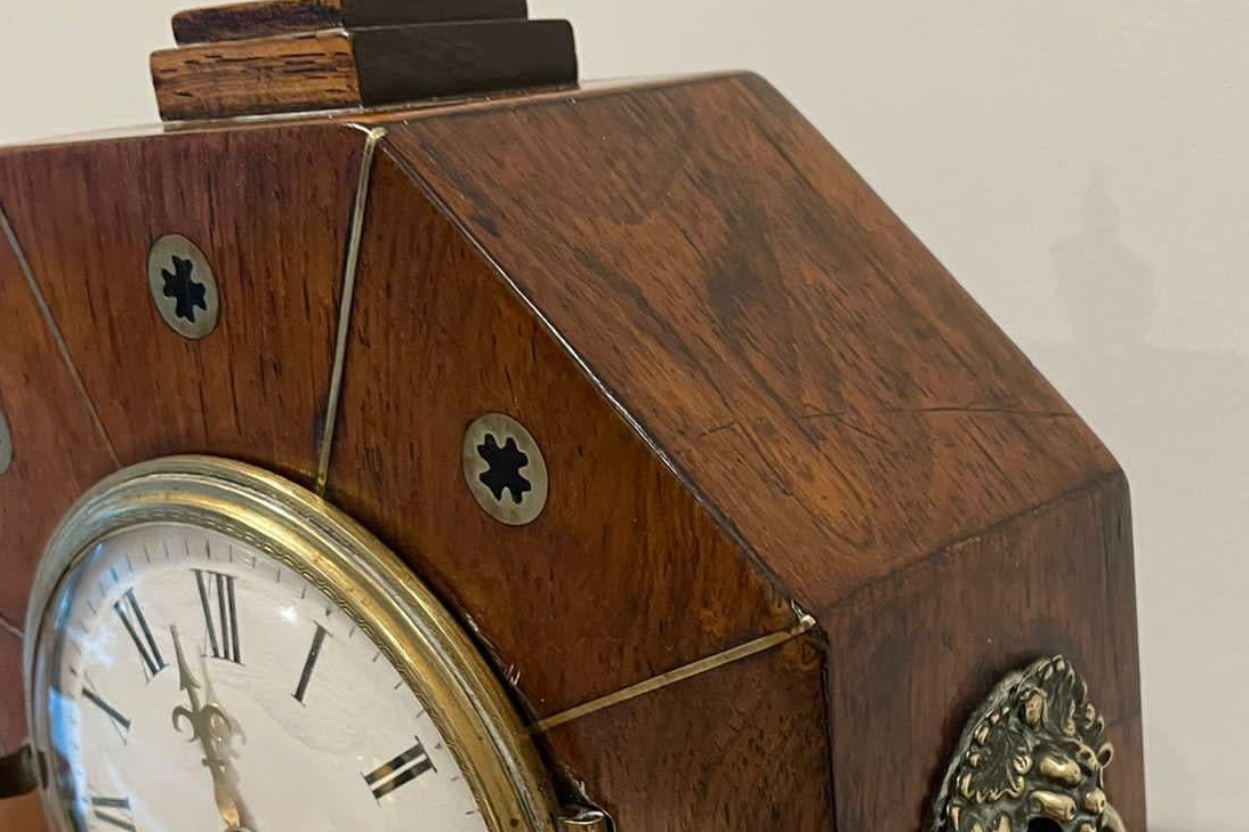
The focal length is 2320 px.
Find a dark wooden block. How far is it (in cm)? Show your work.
Pixel: (362, 69)
Edge pixels: (152, 83), (573, 50)
Size in pixels = sqrt((573 - 152)**2 + (83 - 50)**2) = 422 px
Physical size ~ 7.9 cm
Depth = focal length * physical size / size in pixels = 2320 * 7.9 / 422 = 43.4 cm
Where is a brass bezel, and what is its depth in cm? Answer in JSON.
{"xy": [465, 737], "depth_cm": 42.0}
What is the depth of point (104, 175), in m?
0.442
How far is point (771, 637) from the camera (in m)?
0.383
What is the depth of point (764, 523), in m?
0.388
